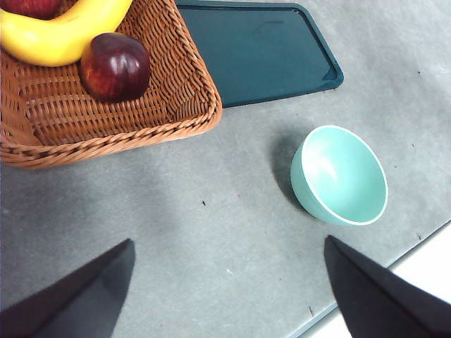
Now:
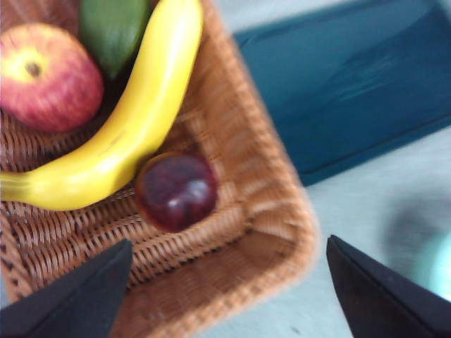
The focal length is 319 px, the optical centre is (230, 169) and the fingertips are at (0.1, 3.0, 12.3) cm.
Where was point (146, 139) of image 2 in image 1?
[95, 29]
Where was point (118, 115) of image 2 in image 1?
[76, 8]
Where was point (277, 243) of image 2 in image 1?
[192, 115]
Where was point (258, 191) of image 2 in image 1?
[180, 86]
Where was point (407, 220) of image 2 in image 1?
[284, 142]
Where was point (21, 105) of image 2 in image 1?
out of view
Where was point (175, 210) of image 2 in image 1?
[117, 67]
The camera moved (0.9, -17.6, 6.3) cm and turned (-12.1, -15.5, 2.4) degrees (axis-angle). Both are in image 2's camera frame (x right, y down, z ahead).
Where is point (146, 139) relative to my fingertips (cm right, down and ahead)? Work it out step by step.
Match in image 1: (95, 29)
Lens distortion: small
Corrected for the turn = (95, 29) rotated by (12.1, 15.5, -2.4) degrees = (172, -41)
Parallax in y = -41 - 139 = -180 px
Pixels from centre = -41 - 169 = -210 px
Depth = (focal length * move down - pixels from centre * move ahead) / parallax = (319 * (-17.6) - (-210) * 6.3) / (-180) = (-5614.4 - (-1323)) / (-180) = -4291.4 / (-180) = 23.8 cm
Right of the camera = (x - centre x) * depth / focal length = (146 - 230) * 23.8 / 319 = -6.3 cm
Down from the camera = (y - centre y) * depth / focal length = (139 - 169) * 23.8 / 319 = -2.2 cm
Offset = (right, down, depth) - fingertips = (-6.3, -2.2, 23.8) - (0.1, 3.0, 12.3) = (-6.4, -5.2, 11.5) cm
Would closing now pinch that exact spot? no
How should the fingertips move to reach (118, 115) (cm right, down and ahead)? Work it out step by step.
Match in image 1: (76, 8)
Lens distortion: small
Corrected for the turn = (76, 8) rotated by (12.1, 15.5, -2.4) degrees = (151, -61)
Parallax in y = -61 - 115 = -176 px
Pixels from centre = -61 - 169 = -230 px
Depth = (focal length * move down - pixels from centre * move ahead) / parallax = (319 * (-17.6) - (-230) * 6.3) / (-176) = (-5614.4 - (-1449)) / (-176) = -4165.4 / (-176) = 23.7 cm
Right of the camera = (x - centre x) * depth / focal length = (118 - 230) * 23.7 / 319 = -8.3 cm
Down from the camera = (y - centre y) * depth / focal length = (115 - 169) * 23.7 / 319 = -4.0 cm
Offset = (right, down, depth) - fingertips = (-8.3, -4.0, 23.7) - (0.1, 3.0, 12.3) = (-8.4, -7.0, 11.4) cm
Would closing now pinch that exact spot? no
